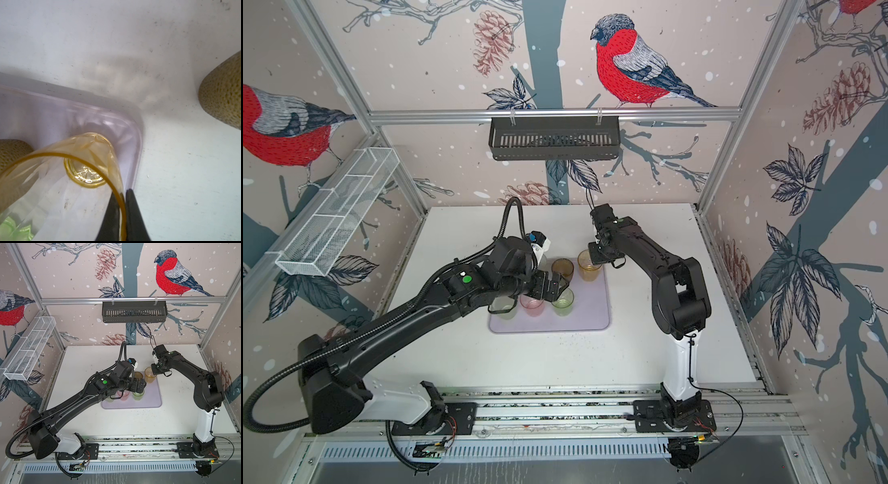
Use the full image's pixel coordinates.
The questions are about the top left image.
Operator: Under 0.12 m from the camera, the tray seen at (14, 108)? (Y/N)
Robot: N.
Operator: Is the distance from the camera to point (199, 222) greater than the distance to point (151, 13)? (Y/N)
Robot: Y.
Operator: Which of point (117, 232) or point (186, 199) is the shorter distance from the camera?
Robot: Point (117, 232).
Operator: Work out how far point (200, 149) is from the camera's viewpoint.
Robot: Approximately 0.164 m.
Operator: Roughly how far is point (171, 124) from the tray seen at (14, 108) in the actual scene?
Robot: Approximately 0.189 m.
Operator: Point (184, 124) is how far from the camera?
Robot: Approximately 0.161 m.
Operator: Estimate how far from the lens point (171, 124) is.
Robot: Approximately 0.162 m.
